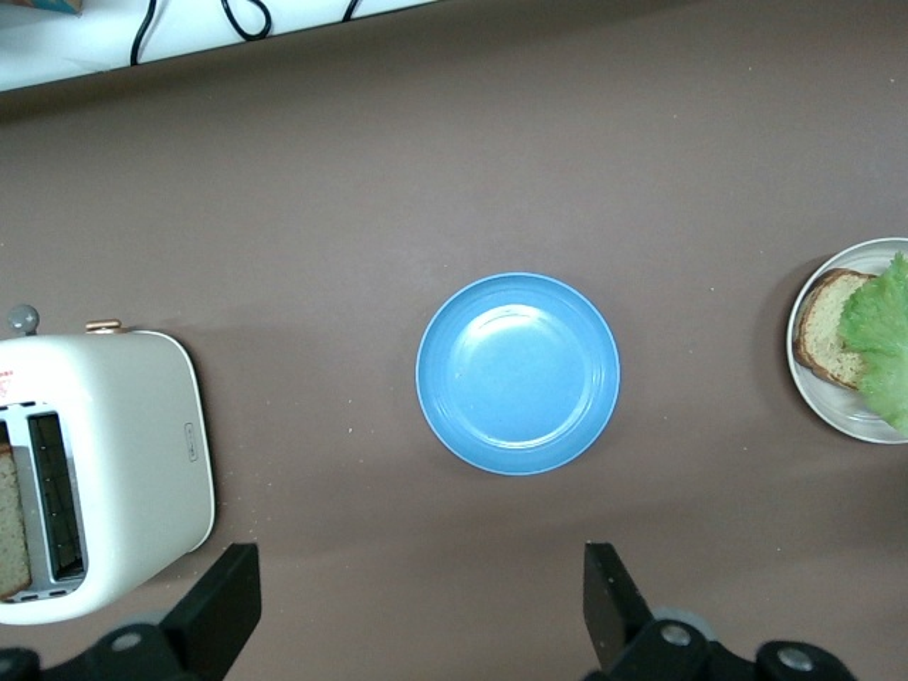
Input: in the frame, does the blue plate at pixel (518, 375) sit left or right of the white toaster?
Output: right
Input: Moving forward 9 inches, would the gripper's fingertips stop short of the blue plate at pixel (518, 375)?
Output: yes
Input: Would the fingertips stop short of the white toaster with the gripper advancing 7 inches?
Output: yes
